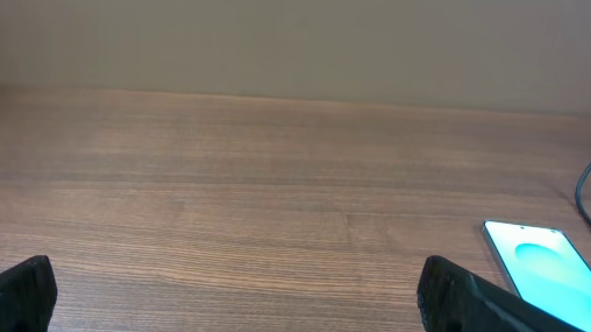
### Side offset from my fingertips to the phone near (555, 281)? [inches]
Roughly 10.1 in to the right.

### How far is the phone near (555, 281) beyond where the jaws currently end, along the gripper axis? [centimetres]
About 15.3 cm along the axis.

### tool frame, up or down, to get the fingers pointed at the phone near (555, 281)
Go down.

